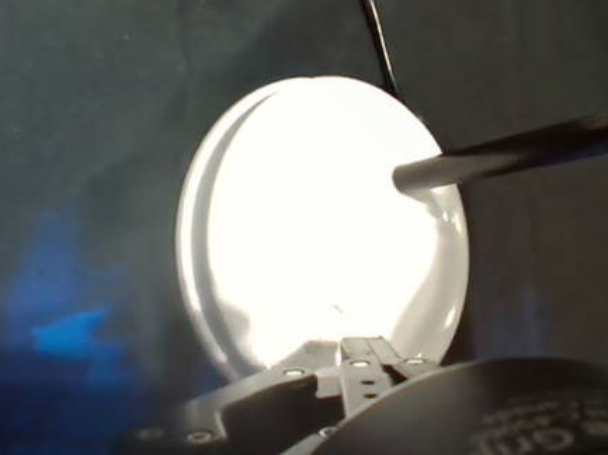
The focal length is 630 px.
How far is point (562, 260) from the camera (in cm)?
38.4
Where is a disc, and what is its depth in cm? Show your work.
Location: (323, 257)
Edge pixels: (306, 79), (331, 346)
Size in pixels = √((331 - 306)² + (346 - 79)²) = 268 px
Physical size ≈ 10.5 cm
Depth = focal length × physical size / size in pixels = 630 × 10.5 / 268 = 24.7 cm
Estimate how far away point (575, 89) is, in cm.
41.0
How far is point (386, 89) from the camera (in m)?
0.31
